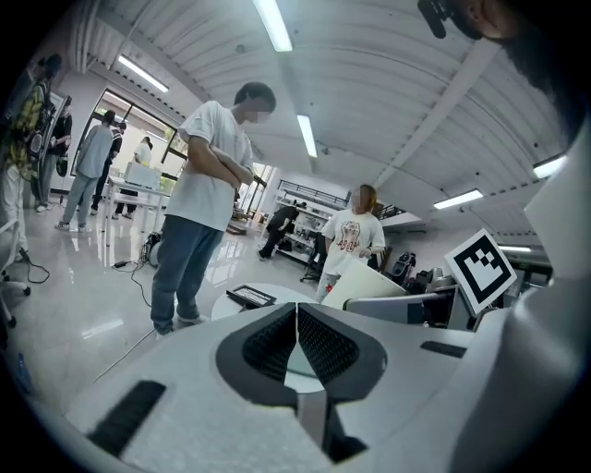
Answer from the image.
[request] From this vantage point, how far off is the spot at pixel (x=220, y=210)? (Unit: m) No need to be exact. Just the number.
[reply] 0.6
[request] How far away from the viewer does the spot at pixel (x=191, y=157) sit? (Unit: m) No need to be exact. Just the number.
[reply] 0.4
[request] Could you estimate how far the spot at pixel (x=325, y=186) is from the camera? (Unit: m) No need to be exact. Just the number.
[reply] 4.7
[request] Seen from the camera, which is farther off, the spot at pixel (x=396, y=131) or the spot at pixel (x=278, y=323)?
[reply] spot at pixel (x=396, y=131)
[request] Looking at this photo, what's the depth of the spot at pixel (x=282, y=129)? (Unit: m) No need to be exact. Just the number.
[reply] 2.6
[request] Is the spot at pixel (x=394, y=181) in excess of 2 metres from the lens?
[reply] yes
